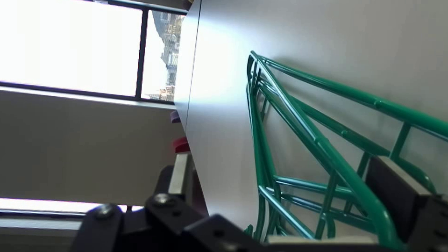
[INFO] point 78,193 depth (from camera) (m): 3.409
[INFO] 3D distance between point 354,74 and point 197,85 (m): 1.083
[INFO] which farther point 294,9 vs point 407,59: point 294,9
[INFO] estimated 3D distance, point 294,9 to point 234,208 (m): 0.362
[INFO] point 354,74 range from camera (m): 0.281
